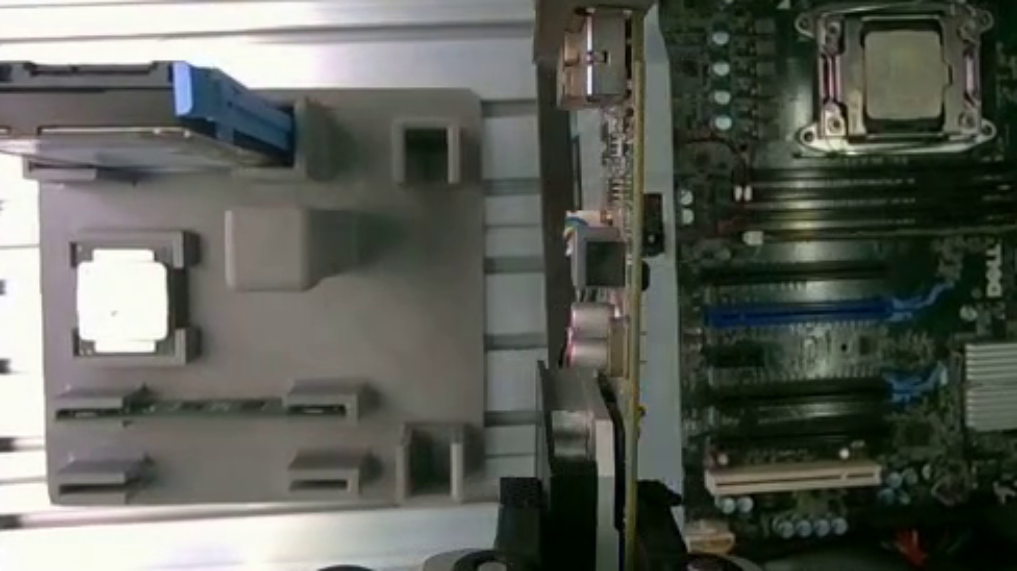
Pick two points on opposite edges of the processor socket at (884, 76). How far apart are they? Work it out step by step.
Physical span: about 8.2 cm
Opposite edges: (820, 77), (981, 75)
Apparent span = sqrt((981 - 820)^2 + (77 - 75)^2) = 161 px
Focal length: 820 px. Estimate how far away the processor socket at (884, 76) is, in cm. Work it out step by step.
Distance = focal length * physical span / apparent span = 820 * 8.2 / 161 = 41.8 cm
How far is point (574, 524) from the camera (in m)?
0.132
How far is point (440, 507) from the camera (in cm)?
42.4
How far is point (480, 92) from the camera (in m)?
0.419
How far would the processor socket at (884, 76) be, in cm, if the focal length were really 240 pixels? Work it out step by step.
Distance = focal length * physical span / apparent span = 240 * 8.2 / 161 = 12.2 cm
